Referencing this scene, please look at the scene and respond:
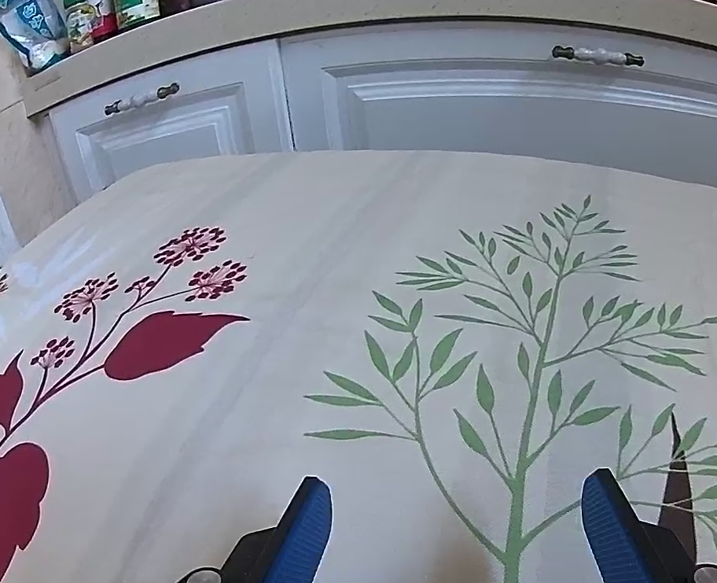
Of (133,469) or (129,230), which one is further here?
(129,230)

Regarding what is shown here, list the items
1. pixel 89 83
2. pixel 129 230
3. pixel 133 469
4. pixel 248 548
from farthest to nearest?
pixel 89 83 > pixel 129 230 > pixel 133 469 > pixel 248 548

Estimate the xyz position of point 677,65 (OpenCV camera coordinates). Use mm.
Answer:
(393, -321, 485)

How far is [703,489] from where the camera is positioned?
12.6 cm

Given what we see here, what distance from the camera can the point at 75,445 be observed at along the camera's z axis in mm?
193

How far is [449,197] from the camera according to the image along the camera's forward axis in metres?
0.338

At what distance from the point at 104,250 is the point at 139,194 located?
0.408 ft

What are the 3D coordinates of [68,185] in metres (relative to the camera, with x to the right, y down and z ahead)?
(-0.475, -0.185, 0.667)

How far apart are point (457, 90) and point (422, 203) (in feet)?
1.024

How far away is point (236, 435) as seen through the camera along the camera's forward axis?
0.184m

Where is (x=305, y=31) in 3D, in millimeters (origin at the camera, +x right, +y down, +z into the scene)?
(-80, -325, 540)

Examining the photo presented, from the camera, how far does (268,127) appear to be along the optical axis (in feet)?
2.008

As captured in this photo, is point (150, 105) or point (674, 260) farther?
point (150, 105)

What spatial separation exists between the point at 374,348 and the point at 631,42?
54.7cm

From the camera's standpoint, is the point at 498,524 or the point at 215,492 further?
the point at 215,492

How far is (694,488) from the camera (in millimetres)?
128

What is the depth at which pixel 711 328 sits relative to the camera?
0.192 meters

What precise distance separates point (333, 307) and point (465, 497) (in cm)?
12.5

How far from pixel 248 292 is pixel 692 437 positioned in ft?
0.762

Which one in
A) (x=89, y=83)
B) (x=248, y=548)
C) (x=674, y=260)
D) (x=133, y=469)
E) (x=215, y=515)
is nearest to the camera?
(x=248, y=548)

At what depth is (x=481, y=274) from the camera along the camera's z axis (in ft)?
0.823

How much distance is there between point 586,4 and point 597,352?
491 millimetres

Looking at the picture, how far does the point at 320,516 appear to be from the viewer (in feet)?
0.355
